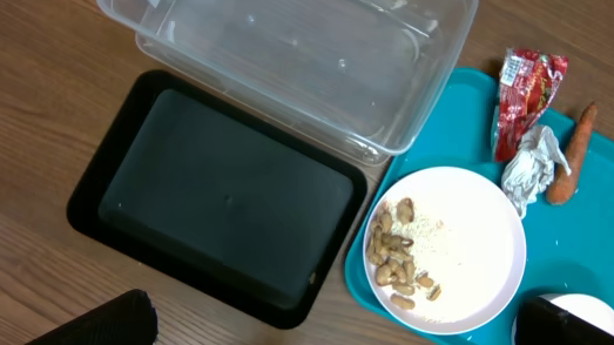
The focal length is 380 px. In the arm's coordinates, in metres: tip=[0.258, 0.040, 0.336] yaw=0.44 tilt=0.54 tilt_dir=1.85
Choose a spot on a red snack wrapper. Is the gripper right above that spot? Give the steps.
Red snack wrapper: at (532, 72)
Spot straight below the gripper: (305, 228)
Error right in the picture ≈ 0.249 m
Error up in the picture ≈ 0.179 m
Picture right, in the arm's axes = (cos(yaw), sin(yaw)) = (cos(0.44), sin(0.44)) = (0.905, 0.426)
Picture up, in the arm's axes = (-sin(yaw), cos(yaw)) = (-0.426, 0.905)
Move = error right * picture right + error up * picture up = 0.249 * (0.905, 0.426) + 0.179 * (-0.426, 0.905) = (0.149, 0.268) m
New position = tip + move = (0.258, 0.040) + (0.149, 0.268) = (0.407, 0.308) m
Distance to move = sqrt(0.149^2 + 0.268^2) = 0.307 m
Lined up (within 0.02 m)? 0.307 >= 0.02, so no
